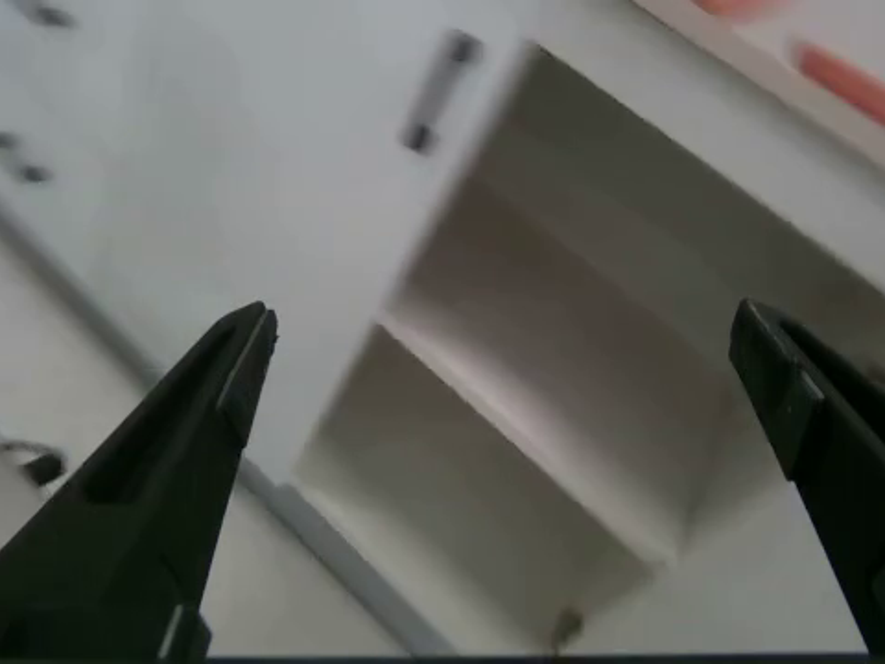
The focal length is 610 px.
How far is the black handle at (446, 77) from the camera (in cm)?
50.4
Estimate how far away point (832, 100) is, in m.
0.36
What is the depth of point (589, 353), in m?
0.71
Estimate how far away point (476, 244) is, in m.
0.78
